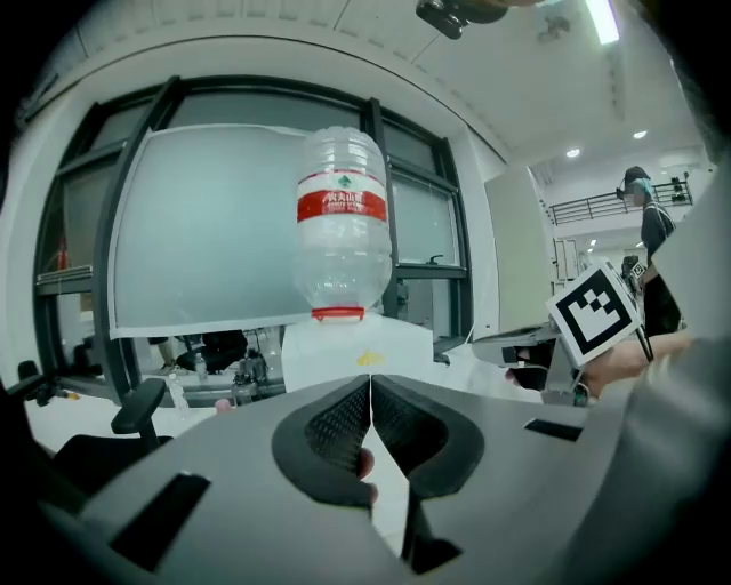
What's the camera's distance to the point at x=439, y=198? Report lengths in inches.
Looks like 54.9 in.
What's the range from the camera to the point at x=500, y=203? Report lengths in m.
1.105 m, roughly.
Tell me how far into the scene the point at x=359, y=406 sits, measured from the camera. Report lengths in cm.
Estimated at 9.0 cm.
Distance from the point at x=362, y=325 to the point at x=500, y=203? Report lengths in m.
Straight line: 1.552 m.
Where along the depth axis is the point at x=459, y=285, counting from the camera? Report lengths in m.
1.493 m from the camera.
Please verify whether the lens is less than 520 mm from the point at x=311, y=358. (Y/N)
Y
